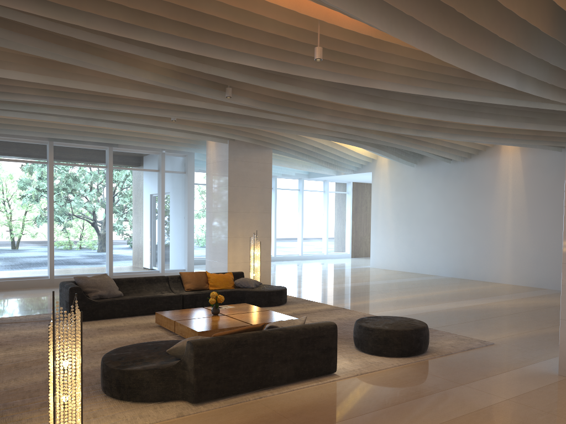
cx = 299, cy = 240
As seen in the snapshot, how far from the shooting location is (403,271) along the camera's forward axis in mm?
16602

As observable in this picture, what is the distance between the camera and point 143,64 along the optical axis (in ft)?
20.5

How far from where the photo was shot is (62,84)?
22.3 ft

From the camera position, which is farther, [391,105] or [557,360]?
[391,105]

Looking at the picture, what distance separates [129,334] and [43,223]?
641 cm

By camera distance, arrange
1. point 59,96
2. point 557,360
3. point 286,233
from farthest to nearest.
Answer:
point 286,233 > point 59,96 > point 557,360

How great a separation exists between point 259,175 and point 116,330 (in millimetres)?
6096

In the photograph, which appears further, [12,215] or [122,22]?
[12,215]

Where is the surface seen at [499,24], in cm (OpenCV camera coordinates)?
(212, -229, 519)

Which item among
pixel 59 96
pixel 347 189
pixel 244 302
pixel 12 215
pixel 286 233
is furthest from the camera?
pixel 347 189

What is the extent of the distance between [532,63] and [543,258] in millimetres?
7802

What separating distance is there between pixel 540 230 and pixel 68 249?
12130 millimetres

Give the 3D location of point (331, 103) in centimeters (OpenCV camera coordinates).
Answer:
(57, -242, 867)

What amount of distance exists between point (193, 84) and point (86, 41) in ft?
5.41

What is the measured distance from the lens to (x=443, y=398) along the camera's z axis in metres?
4.69

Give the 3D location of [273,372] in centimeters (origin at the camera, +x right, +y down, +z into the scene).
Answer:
(-26, 130, 482)

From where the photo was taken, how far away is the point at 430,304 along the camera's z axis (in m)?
10.1

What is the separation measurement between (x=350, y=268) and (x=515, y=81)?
1160 cm

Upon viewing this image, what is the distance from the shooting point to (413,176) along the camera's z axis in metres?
16.3

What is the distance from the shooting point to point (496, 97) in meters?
7.44

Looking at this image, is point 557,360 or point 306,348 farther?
point 557,360

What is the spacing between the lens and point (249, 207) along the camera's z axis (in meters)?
12.2

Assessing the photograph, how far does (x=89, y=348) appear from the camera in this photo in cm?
627
